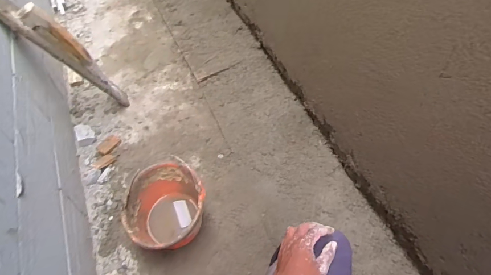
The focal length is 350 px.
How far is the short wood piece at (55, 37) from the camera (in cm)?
108.6
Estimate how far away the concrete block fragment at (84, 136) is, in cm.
127.4
